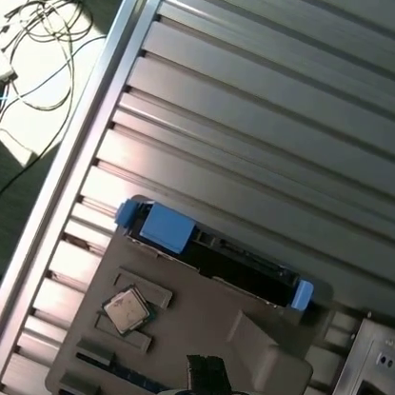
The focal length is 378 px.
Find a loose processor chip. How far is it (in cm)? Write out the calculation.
Pixel: (125, 309)
Edge pixels: (111, 320), (144, 299)
Size in the image = sqrt((144 - 111)**2 + (320 - 299)**2) = 39 px
Physical size ~ 3.6 cm
Distance = focal length * physical size / size in the image = 378 * 3.6 / 39 = 34.9 cm
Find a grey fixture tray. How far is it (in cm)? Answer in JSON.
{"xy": [186, 327], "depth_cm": 36.1}
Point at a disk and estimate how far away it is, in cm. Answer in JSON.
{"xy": [221, 260], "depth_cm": 21.6}
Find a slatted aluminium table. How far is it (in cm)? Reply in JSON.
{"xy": [301, 108], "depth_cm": 37.8}
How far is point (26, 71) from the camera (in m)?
1.221
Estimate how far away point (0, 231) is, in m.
1.206
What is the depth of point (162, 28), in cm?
37.8
